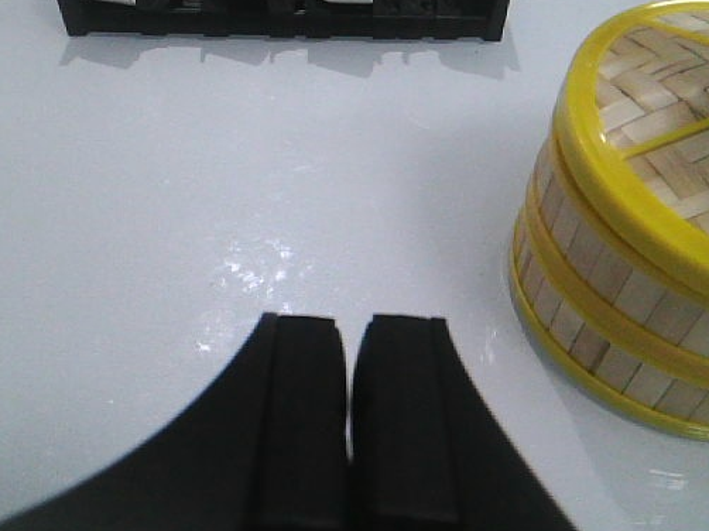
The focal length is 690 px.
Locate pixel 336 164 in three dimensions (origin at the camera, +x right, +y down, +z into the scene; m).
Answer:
(-0.014, -0.079, 0.537)

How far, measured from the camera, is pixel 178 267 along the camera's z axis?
0.471m

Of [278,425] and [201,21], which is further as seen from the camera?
[201,21]

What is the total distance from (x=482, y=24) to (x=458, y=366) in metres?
0.581

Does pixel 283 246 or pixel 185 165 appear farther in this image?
pixel 185 165

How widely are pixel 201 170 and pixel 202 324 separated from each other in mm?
140

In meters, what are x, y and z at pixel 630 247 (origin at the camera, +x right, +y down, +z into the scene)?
(0.131, -0.009, 0.331)

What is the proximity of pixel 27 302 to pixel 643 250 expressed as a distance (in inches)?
14.45

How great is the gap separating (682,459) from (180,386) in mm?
290

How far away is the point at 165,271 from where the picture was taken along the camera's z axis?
0.468 metres

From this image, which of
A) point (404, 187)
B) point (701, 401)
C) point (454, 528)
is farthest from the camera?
point (404, 187)

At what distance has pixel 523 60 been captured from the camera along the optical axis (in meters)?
0.620

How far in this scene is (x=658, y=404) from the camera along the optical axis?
396mm

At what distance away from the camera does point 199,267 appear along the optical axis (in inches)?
18.58

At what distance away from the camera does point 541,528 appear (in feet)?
0.237

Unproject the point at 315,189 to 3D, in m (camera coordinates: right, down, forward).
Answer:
(-0.029, -0.057, 0.520)

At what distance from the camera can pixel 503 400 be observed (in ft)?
1.381

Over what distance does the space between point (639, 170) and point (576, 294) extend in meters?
0.081

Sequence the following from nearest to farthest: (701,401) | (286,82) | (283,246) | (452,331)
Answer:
(701,401) < (452,331) < (283,246) < (286,82)

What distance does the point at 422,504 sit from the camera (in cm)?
7.5

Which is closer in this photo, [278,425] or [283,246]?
[278,425]

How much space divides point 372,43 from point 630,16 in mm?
274

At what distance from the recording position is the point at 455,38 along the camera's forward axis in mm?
635
